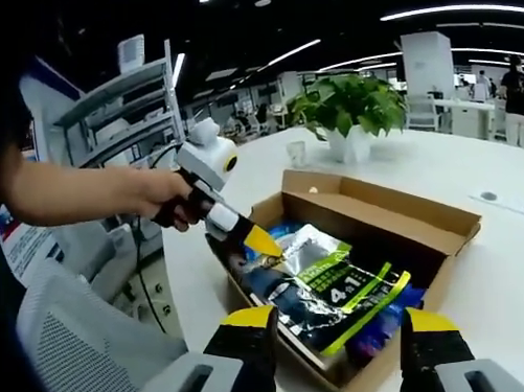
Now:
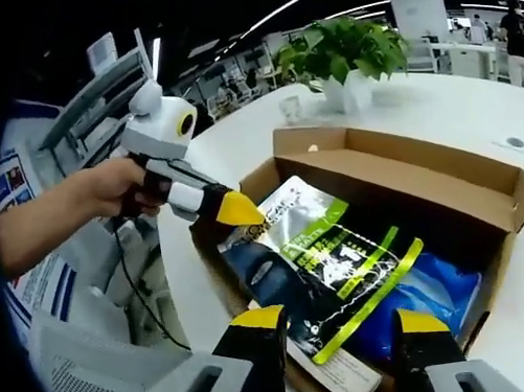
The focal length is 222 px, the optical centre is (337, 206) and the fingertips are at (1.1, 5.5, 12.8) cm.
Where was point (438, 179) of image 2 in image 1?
[409, 222]
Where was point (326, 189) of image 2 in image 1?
[320, 222]
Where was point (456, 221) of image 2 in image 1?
[410, 247]
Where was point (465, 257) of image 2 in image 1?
[418, 277]
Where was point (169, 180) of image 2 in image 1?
[213, 201]
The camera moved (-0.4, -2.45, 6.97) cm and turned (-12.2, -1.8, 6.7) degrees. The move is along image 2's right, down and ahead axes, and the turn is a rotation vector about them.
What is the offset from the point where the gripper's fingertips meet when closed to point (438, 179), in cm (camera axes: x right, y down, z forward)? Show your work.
Same point in image 1: (409, 222)
Lens distortion: too large to triangulate
Estimated depth ≈ 25.1 cm
Right of the camera ≈ 12.4 cm
Down from the camera ≈ -3.3 cm
Offset = (right, down, depth) - fingertips = (12.4, -3.3, 25.1) - (1.1, 5.5, 12.8) = (11.3, -8.8, 12.3) cm
Is that point where the fingertips would close? no
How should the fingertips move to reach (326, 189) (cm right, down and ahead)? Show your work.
Same point in image 1: (320, 222)
Lens distortion: small
Without the rotation = (320, 222) rotated by (12.2, 1.8, -6.7) degrees = (326, 176)
Parallax in y = 176 - 189 = -13 px
Pixels from centre = 176 - 206 = -30 px
Depth = (focal length * move down - pixels from centre * move ahead) / parallax = (222 * (-2.45) - (-30) * 6.97) / (-13) = (-543.9 - (-209.1)) / (-13) = -334.8 / (-13) = 25.8 cm
Right of the camera = (x - centre x) * depth / focal length = (326 - 337) * 25.8 / 222 = -1.3 cm
Down from the camera = (y - centre y) * depth / focal length = (189 - 206) * 25.8 / 222 = -2.0 cm
Offset = (right, down, depth) - fingertips = (-1.3, -2.0, 25.8) - (1.1, 5.5, 12.8) = (-2.4, -7.5, 13.0) cm
Is that point where the fingertips would close? no
